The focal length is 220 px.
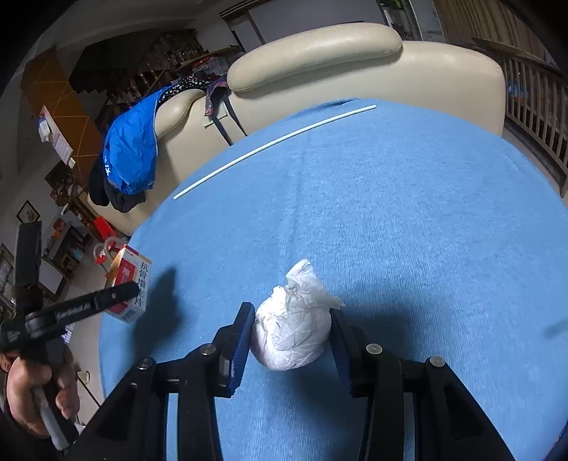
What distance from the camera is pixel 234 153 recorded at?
526 millimetres

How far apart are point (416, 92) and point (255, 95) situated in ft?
1.549

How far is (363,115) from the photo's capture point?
1.386 feet

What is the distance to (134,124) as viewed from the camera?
59.2 centimetres

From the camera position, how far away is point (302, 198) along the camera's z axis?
0.977 feet

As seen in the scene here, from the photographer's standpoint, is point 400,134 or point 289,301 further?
point 400,134

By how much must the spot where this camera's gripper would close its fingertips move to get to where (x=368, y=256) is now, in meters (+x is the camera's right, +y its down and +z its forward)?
(0.079, -0.030, 0.076)

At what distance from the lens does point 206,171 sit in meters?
0.519

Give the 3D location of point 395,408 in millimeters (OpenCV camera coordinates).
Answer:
(30, 44, 43)

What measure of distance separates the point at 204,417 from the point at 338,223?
0.757ft

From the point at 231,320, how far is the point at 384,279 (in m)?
0.158

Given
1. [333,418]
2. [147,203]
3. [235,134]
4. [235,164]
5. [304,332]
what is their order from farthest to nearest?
[147,203] → [235,134] → [235,164] → [333,418] → [304,332]

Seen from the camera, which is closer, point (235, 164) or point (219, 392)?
point (219, 392)

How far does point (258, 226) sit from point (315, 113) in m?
0.421

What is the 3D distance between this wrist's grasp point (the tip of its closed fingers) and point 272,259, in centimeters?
12.3

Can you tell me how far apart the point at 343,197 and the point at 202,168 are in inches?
17.51

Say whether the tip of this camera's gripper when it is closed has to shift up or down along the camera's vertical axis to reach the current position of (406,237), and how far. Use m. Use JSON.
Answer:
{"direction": "up", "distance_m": 0.049}

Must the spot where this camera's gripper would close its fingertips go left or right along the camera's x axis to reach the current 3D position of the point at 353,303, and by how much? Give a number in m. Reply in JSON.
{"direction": "right", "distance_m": 0.057}

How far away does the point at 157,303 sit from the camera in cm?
27.7

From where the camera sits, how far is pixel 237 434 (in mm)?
137

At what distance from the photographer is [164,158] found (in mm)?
783

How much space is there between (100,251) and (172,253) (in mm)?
1970

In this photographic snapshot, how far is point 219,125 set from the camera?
2.085 ft

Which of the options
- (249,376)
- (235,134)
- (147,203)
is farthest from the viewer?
(147,203)

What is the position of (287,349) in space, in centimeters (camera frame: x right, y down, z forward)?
(0.0, 4.5, 9.2)

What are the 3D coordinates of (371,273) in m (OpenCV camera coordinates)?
(0.079, 0.022, 0.192)

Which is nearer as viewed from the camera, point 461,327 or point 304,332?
point 304,332
